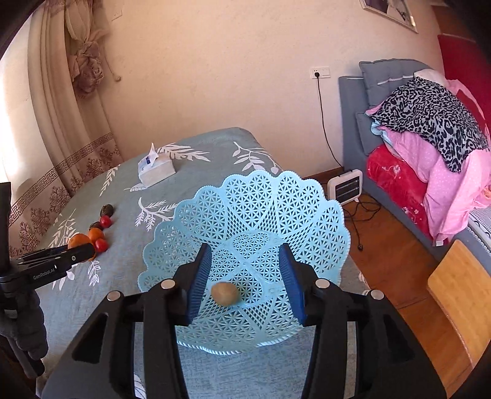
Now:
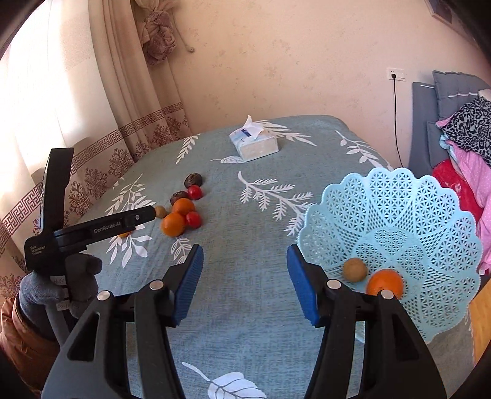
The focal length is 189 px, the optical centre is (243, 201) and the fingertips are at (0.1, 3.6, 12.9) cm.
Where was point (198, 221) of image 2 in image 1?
[105, 245]
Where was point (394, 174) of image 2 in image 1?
[250, 178]
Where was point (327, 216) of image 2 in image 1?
[181, 229]
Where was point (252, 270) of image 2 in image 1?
[133, 282]
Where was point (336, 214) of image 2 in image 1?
[191, 226]
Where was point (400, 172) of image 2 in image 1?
[256, 174]
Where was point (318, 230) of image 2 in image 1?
[171, 242]
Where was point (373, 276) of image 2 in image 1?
[220, 281]
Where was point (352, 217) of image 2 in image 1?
[210, 226]
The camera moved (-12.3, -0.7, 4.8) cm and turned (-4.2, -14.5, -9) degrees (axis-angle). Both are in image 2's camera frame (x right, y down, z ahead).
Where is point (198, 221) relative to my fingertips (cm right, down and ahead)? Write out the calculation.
In image 1: (105, 245)
Lens distortion: too large to triangulate
Depth by eye ≈ 29.8 cm
Right of the camera = (x - centre x) * depth / focal length = (198 - 243) * 29.8 / 189 = -7.1 cm
Down from the camera = (y - centre y) * depth / focal length = (221 - 201) * 29.8 / 189 = 3.2 cm
From the fingertips = (right, down, depth) - fingertips = (-7.1, 3.2, 29.8) - (0.1, 3.6, 12.9) = (-7.2, -0.4, 16.9) cm
Would closing now pinch that exact spot? no
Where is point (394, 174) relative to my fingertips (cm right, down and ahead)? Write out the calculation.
In image 1: (250, 178)
Lens distortion: too large to triangulate
Depth by eye ≈ 19.0 cm
Right of the camera ≈ 20.1 cm
Down from the camera ≈ -3.6 cm
From the fingertips = (right, down, depth) - fingertips = (20.1, -3.6, 19.0) - (0.1, 3.6, 12.9) = (20.0, -7.2, 6.1) cm
Would closing now pinch that exact spot? no
